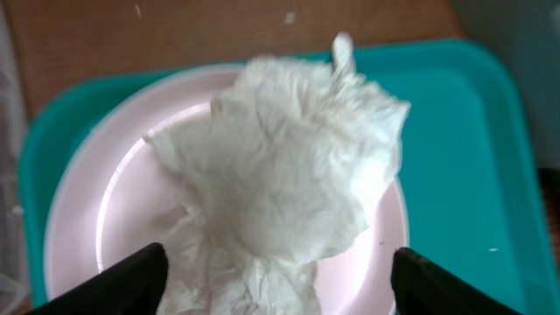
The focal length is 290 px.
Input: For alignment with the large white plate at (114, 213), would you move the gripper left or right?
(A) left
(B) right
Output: (A)
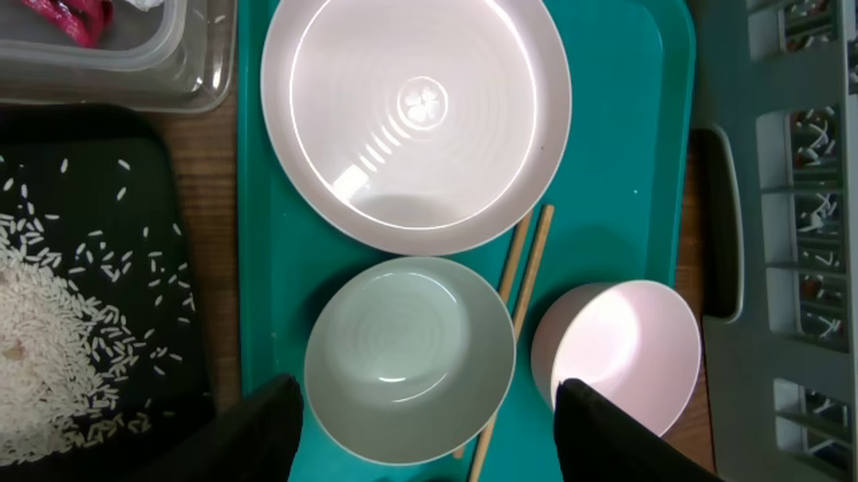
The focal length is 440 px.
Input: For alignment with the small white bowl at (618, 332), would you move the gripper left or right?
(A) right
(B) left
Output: (A)
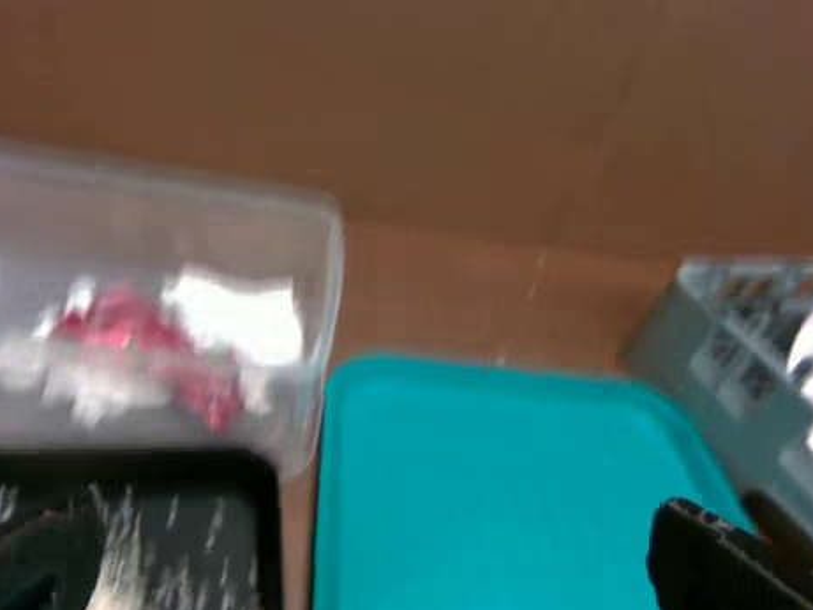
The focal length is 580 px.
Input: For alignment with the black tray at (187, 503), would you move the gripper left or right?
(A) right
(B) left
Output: (B)
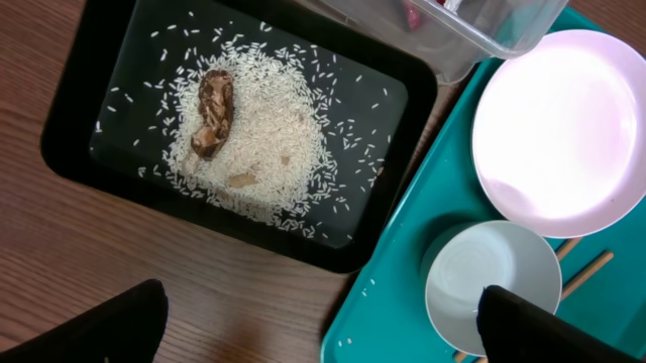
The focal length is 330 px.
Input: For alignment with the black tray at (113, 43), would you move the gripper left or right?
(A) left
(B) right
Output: (A)
